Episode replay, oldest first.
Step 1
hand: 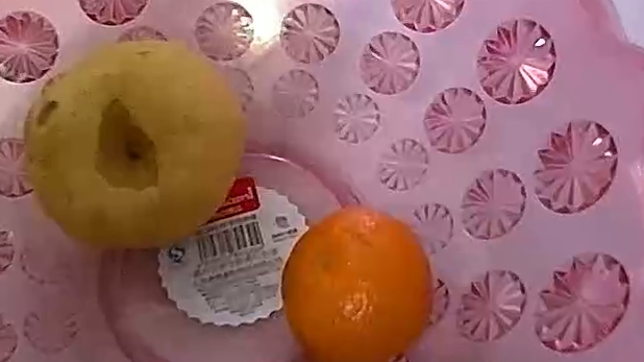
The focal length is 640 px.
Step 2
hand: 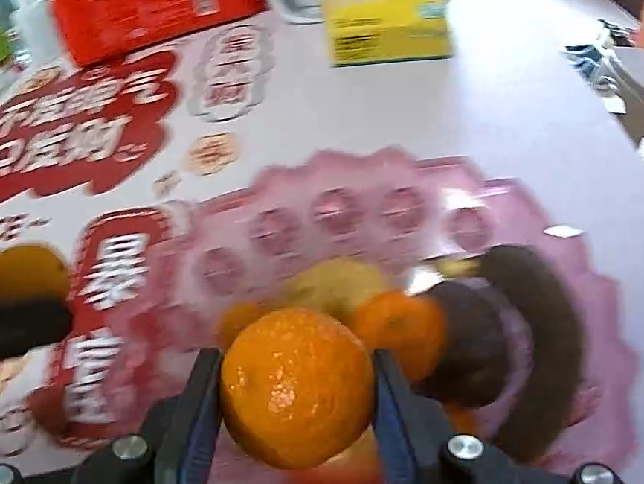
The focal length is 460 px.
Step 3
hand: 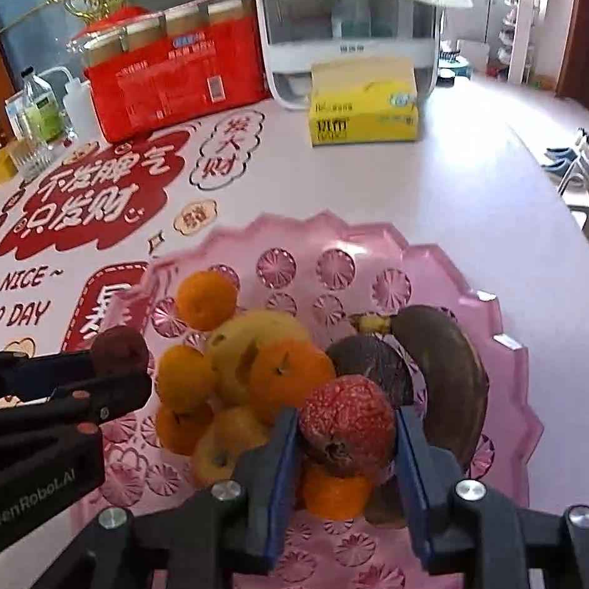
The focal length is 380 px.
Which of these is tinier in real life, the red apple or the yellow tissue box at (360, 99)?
The red apple
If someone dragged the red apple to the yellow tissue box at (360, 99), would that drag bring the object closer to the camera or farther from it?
Farther
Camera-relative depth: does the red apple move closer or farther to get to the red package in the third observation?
Farther
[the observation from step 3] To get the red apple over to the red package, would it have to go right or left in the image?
Left
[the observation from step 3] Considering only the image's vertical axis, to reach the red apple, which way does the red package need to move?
Down
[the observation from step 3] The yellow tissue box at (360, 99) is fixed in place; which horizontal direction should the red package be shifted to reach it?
Right
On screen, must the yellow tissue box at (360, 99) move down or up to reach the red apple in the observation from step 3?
Down
